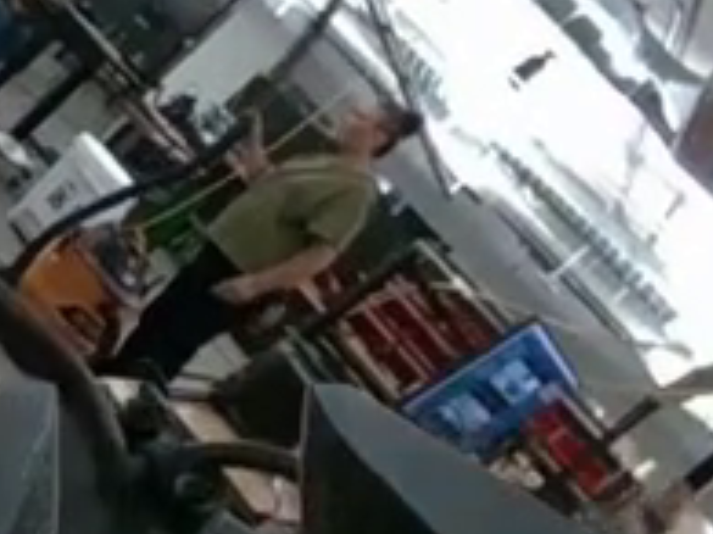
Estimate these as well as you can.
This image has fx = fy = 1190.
How far does pixel (638, 53) lie from the point of view of this shot? Use a full sentence. The image puts pixel (638, 53) at a depth of 5.56 meters.
camera to pixel (330, 532) distance pls
Use a full sentence. The distance from the camera to pixel (330, 532) is 0.10 meters.
Depth of pixel (232, 5) from the viewer? Use a full sentence. The image puts pixel (232, 5) at a depth of 5.59 meters.
Checking: how far is pixel (480, 513) from my camera right now? Use a full sentence. The camera is separated from pixel (480, 513) by 0.08 meters.
Estimate depth: pixel (638, 305). Use a full sentence. The camera sees pixel (638, 305) at a depth of 5.71 meters.
the depth at pixel (590, 312)? Use a full sentence. The image puts pixel (590, 312) at a depth of 5.70 meters.
what is distance of pixel (616, 115) to the camera
Use a full sentence. Pixel (616, 115) lies at roughly 5.67 meters from the camera.
How long would a straight line from pixel (480, 513) to pixel (590, 312) be? Use a full sentence. The actual distance between pixel (480, 513) and pixel (590, 312) is close to 5.71 meters.
